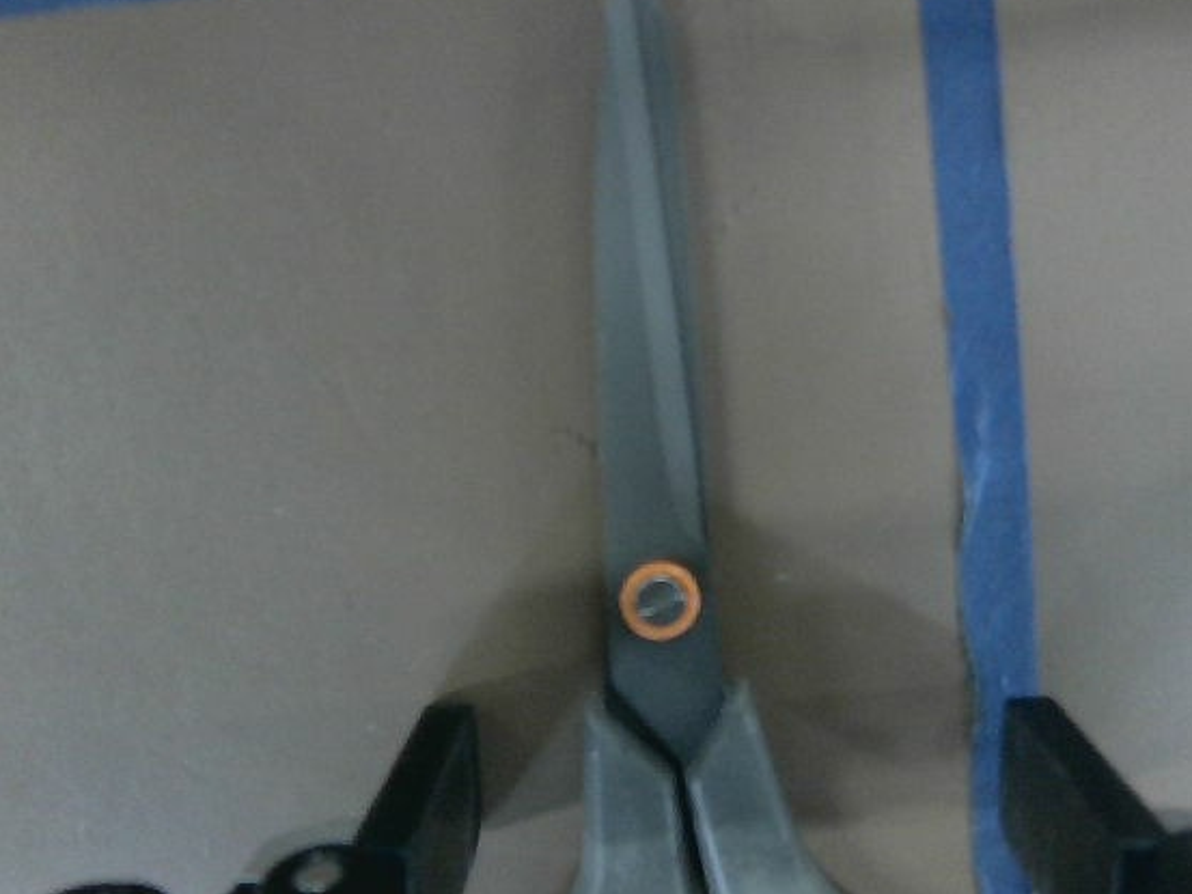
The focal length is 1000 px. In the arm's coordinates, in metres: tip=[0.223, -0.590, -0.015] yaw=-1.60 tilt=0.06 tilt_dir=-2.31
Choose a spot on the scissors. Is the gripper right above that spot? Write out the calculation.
Scissors: at (654, 472)
Spot straight below the gripper: (736, 810)
Error right in the picture ~ -0.014 m
Error up in the picture ~ 0.059 m
Picture right, in the arm's axes = (cos(yaw), sin(yaw)) = (cos(-1.60), sin(-1.60)) = (-0.029, -1.000)
Picture up, in the arm's axes = (-sin(yaw), cos(yaw)) = (1.000, -0.029)
Move = error right * picture right + error up * picture up = -0.014 * (-0.029, -1.000) + 0.059 * (1.000, -0.029) = (0.059, 0.012) m
Target = tip + move = (0.223, -0.590) + (0.059, 0.012) = (0.282, -0.578) m
Length of the move = sqrt(0.059**2 + 0.012**2) = 0.060 m
Lined up (within 0.02 m)? 0.060 >= 0.02, so no
